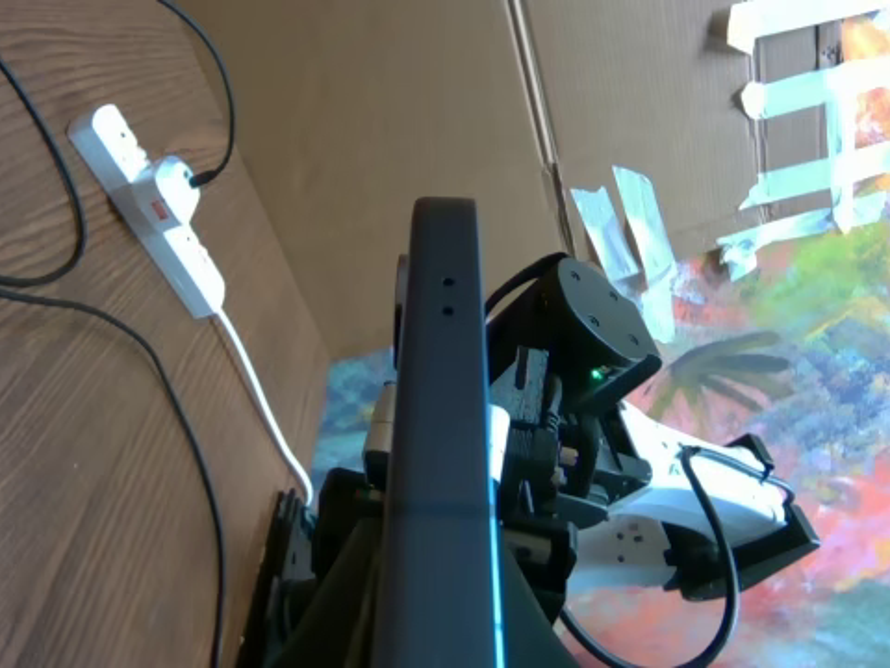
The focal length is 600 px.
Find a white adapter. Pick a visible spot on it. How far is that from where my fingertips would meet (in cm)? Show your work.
Where the fingertips would meet: at (396, 549), depth ≈ 9.5 cm
White adapter: at (147, 186), depth ≈ 50.0 cm
Ahead = object depth − fingertip depth = 50.0 − 9.5 = 40.5 cm
Right of the fingertips ≈ -21.2 cm
Down from the fingertips ≈ -15.8 cm
Total distance = √(ahead² + right² + down²) = √(40.5² + (-21.2)² + (-15.8)²) = 48.4 cm
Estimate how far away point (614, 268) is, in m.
1.00
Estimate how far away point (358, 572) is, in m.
0.07
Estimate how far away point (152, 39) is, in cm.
70.9
